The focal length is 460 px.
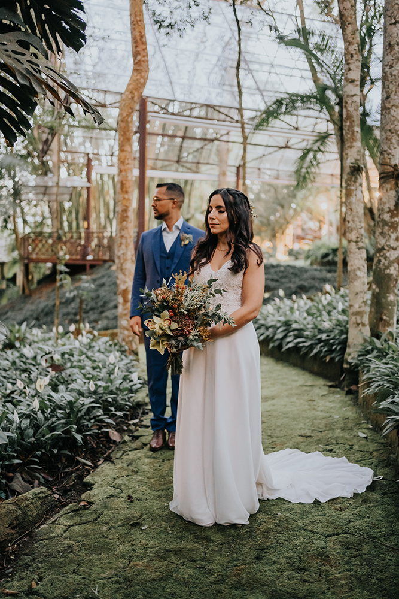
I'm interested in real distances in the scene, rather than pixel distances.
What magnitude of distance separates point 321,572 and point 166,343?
1.41 m

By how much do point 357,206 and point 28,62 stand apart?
403 centimetres

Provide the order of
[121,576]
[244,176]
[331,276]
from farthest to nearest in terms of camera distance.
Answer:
1. [331,276]
2. [244,176]
3. [121,576]

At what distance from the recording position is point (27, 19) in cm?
308

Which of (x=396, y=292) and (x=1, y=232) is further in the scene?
(x=1, y=232)

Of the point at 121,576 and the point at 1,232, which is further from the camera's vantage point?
the point at 1,232

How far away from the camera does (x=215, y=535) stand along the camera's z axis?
2.64m

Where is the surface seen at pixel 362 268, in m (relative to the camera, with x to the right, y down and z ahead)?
(1.91, -0.37, 5.44)

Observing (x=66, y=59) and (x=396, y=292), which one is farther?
(x=66, y=59)

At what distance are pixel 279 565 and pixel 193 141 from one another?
1509 cm

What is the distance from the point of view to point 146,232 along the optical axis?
13.5ft

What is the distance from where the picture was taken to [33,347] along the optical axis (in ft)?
20.8

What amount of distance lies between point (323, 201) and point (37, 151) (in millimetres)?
19707

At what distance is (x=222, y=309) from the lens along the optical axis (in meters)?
2.95

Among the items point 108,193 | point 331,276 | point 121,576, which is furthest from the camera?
point 108,193

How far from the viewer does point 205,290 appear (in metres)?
2.75

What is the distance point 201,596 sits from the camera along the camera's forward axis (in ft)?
7.00

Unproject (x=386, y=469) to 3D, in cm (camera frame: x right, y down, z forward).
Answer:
(138, 125, 341)

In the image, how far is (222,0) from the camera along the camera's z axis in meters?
11.5

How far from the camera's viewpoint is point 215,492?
2.75m

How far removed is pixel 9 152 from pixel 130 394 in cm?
1156

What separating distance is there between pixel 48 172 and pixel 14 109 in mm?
14203

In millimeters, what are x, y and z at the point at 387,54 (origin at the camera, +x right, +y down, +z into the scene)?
(1964, -2555, 4836)
